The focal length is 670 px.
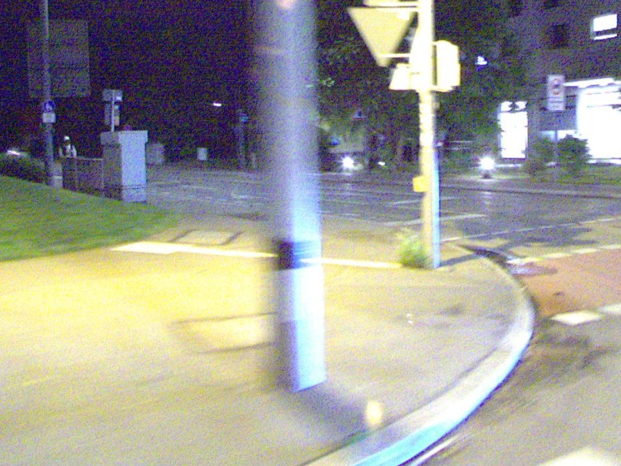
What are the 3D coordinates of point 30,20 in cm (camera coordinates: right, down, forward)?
(-948, -692, 2192)

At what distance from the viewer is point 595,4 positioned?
1362 inches

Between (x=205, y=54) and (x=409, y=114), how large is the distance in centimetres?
2560

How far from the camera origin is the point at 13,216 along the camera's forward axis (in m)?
10.1

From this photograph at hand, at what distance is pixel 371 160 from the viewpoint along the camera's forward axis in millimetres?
39880

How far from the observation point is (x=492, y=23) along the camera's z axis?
2606 cm

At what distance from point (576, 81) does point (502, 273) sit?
98.5ft

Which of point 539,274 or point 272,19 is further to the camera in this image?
point 539,274

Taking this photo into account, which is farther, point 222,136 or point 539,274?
point 222,136

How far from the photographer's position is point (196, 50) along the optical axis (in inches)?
1991

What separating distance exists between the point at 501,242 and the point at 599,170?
58.4 ft

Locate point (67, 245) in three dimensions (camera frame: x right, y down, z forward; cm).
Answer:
(-326, 16, 898)

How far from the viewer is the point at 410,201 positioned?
1858 cm

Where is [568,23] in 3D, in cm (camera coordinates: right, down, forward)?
(1451, -1134, 3704)

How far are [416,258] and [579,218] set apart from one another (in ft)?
23.2

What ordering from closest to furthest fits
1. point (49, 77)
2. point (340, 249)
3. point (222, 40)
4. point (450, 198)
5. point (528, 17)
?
point (340, 249), point (450, 198), point (49, 77), point (528, 17), point (222, 40)

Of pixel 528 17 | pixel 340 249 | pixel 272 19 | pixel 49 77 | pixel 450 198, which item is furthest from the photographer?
pixel 528 17

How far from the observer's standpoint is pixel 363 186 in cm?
2444

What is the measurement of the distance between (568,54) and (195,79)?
2857 centimetres

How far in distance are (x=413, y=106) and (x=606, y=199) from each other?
11.6 metres

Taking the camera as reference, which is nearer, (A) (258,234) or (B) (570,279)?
(B) (570,279)

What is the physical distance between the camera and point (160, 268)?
7749 millimetres

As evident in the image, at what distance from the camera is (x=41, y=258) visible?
8229 mm
